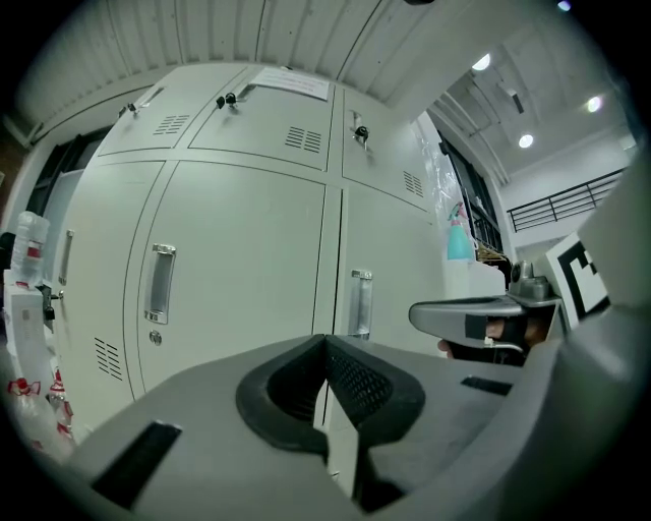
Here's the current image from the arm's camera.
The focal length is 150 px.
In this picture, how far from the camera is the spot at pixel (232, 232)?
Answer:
19.2 cm
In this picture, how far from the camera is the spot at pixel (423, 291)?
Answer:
28.6 cm
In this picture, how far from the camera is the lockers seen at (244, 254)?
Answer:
19.3 cm
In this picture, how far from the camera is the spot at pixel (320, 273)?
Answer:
22.4 cm
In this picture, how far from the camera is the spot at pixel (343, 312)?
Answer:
22.1 cm
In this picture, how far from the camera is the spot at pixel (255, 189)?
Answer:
21.0 cm
